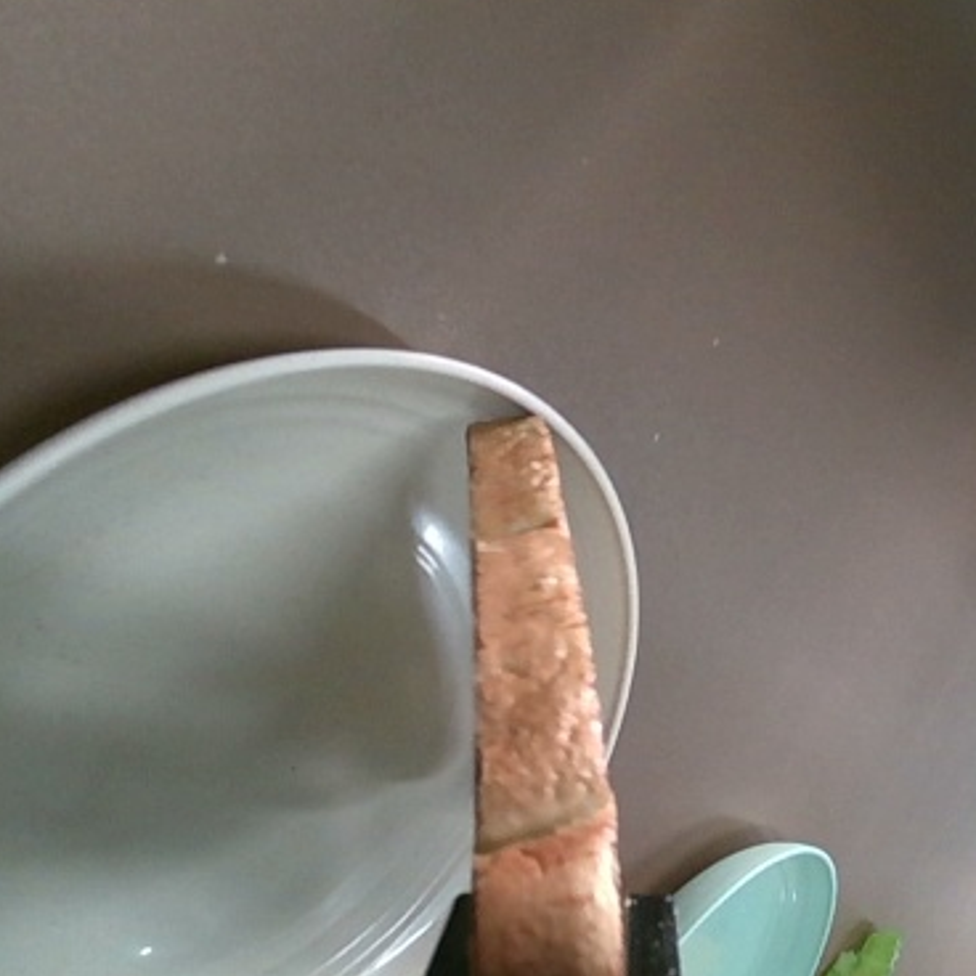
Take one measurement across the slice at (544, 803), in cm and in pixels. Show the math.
Physical size ≈ 2.0 cm
Edges: (475, 804), (613, 803)
Apparent size = √((613 − 475)² + (804 − 803)²) = 138 px
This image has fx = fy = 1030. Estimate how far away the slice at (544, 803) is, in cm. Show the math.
Distance from the camera = focal length × physical size / apparent size = 1030 × 2.0 / 138 = 14.9 cm
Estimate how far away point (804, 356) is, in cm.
34.0
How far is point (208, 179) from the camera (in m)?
0.175
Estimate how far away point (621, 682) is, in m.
0.285
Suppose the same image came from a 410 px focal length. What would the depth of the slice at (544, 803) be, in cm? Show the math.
Distance from the camera = focal length × physical size / apparent size = 410 × 2.0 / 138 = 5.9 cm
